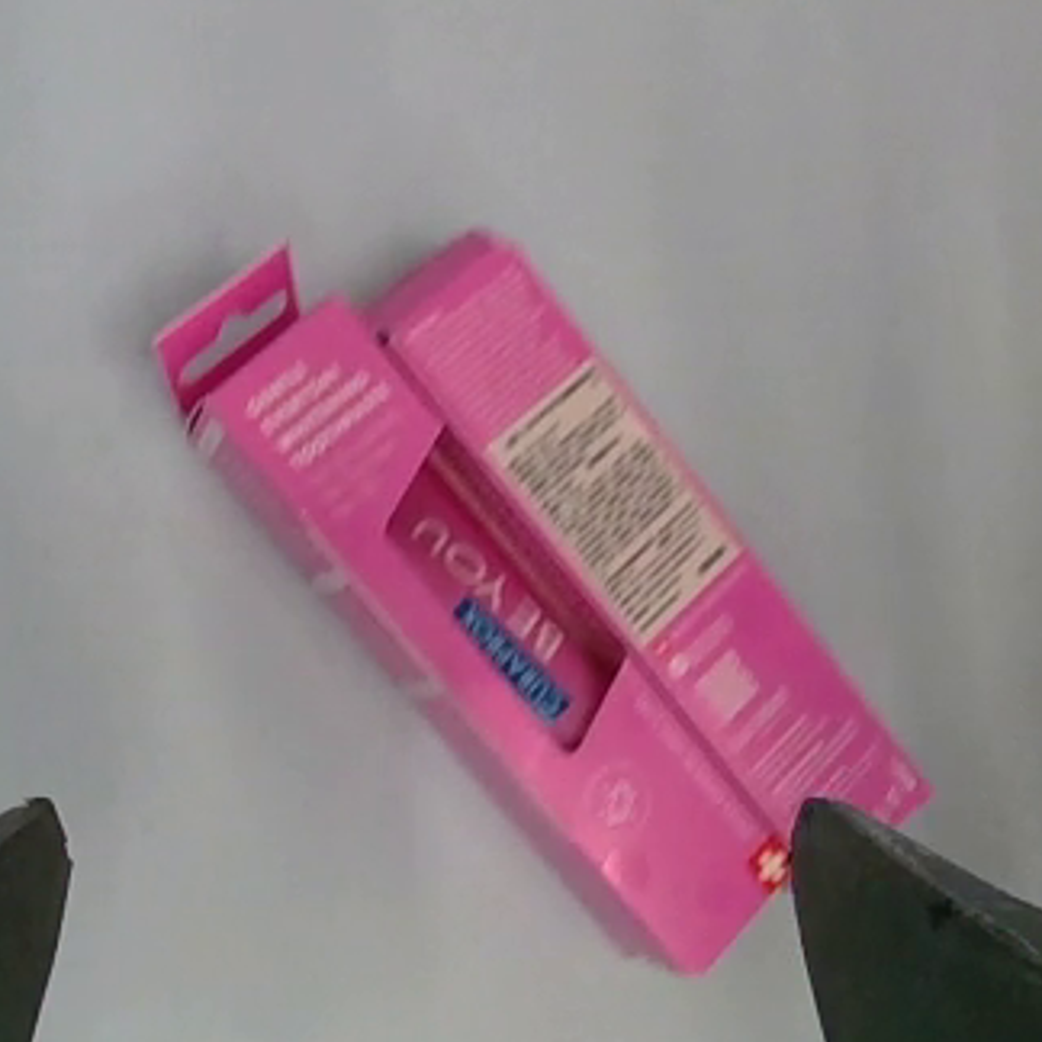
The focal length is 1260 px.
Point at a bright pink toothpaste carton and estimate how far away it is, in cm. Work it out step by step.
Position in the image: (451, 577)
Endpoints: (212, 296), (747, 918)
Size in the image = sqrt((747 - 212)^2 + (918 - 296)^2) = 820 px
Real size ≈ 17.1 cm
Distance = focal length * real size / size in the image = 1260 * 17.1 / 820 = 26.3 cm
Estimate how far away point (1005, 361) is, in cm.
34.7
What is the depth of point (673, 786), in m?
0.27
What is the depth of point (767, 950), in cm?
31.1
